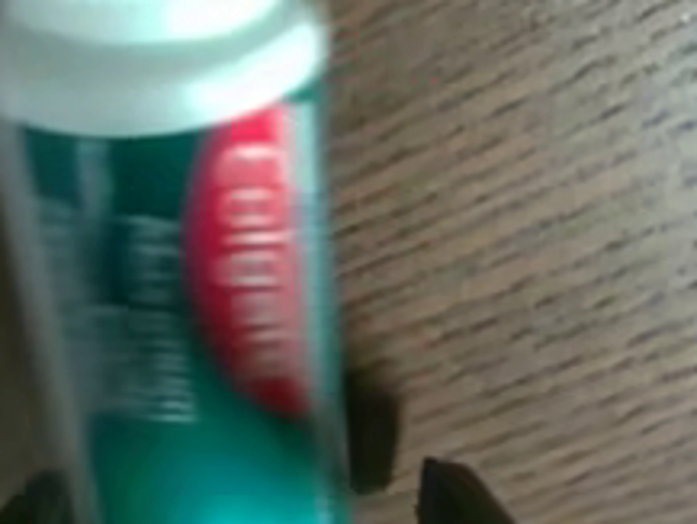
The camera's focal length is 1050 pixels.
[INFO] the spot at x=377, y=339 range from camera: 0.098 m
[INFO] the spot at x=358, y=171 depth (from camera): 0.088 m
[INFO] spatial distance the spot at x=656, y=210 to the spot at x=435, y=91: 0.023 m
